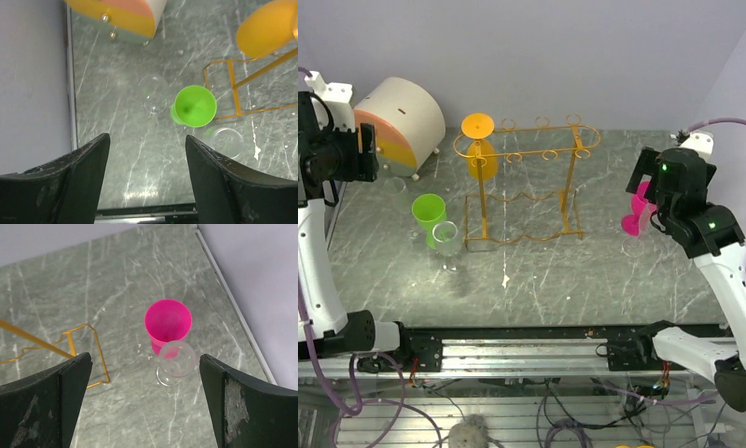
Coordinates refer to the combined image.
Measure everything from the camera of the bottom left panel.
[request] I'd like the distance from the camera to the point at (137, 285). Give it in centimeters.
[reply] 53.6 centimetres
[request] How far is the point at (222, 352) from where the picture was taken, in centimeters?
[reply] 46.9 centimetres
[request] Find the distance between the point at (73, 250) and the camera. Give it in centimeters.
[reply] 58.0 centimetres
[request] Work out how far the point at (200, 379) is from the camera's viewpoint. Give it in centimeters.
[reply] 45.1 centimetres
